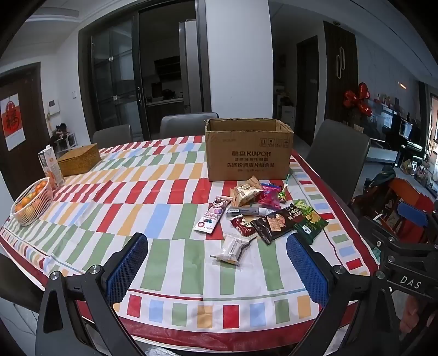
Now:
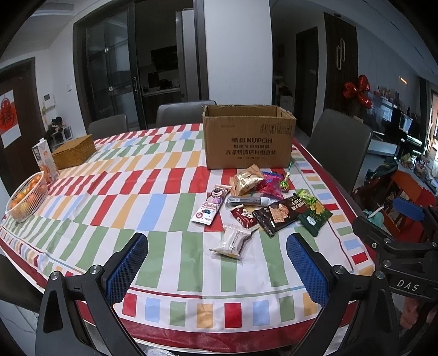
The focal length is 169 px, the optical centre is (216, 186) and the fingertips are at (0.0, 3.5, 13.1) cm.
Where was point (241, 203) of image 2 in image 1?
[240, 214]
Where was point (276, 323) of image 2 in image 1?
[271, 324]
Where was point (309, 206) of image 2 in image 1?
[305, 216]
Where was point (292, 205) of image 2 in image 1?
[289, 215]
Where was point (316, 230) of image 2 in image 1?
[311, 239]
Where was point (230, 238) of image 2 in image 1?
[229, 245]
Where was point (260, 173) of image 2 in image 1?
[259, 185]
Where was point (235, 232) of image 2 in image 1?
[234, 240]
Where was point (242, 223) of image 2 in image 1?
[241, 231]
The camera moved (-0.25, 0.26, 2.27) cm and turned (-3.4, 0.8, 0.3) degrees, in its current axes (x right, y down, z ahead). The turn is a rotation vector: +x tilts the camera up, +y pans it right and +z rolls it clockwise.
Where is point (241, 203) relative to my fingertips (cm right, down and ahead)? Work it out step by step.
In image 1: (240, 214)
Lens distortion: small
Without the rotation = (240, 214) rotated by (3.4, -0.8, -0.3) degrees = (238, 204)
Shift in x = 238 - 241 = -3 px, too small to triangulate
Depth ≈ 33.5 cm
Right of the camera = (x - centre x) · depth / focal length = (241 - 216) · 33.5 / 169 = 5.0 cm
Down from the camera = (y - centre y) · depth / focal length = (203 - 186) · 33.5 / 169 = 3.4 cm
Offset = (right, down, depth) - fingertips = (5.0, 3.4, 33.5) - (0.0, 3.5, 13.1) = (5.0, -0.1, 20.4) cm
Between the fingers? no
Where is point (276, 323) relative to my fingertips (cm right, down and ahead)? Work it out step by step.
In image 1: (271, 324)
Lens distortion: too large to triangulate
Depth ≈ 15.8 cm
Right of the camera ≈ 7.9 cm
Down from the camera ≈ 18.1 cm
Offset = (right, down, depth) - fingertips = (7.9, 18.1, 15.8) - (0.0, 3.5, 13.1) = (7.9, 14.6, 2.7) cm
Between the fingers? no
